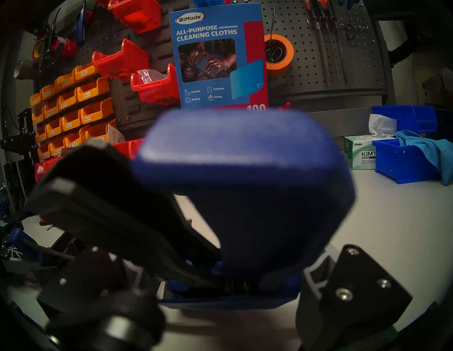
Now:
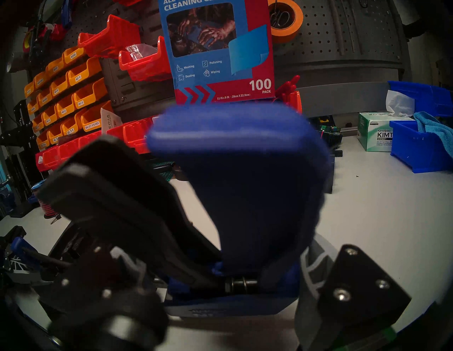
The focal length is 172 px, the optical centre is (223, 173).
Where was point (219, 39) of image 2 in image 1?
[223, 69]
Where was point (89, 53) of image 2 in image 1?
[103, 72]
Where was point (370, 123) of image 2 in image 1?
[354, 144]
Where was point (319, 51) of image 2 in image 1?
[307, 83]
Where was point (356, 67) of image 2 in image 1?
[341, 96]
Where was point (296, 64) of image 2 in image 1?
[286, 94]
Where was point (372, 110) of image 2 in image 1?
[356, 133]
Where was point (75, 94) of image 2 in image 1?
[82, 110]
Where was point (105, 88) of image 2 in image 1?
[112, 107]
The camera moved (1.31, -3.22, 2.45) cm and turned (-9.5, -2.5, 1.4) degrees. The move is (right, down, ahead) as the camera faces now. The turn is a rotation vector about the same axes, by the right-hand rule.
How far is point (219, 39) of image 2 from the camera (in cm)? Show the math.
Same point in image 1: (223, 69)
Lens distortion: too large to triangulate
Depth: about 25.7 cm
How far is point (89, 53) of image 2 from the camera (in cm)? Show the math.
Same point in image 1: (103, 72)
Lens distortion: too large to triangulate
Depth: about 33.7 cm
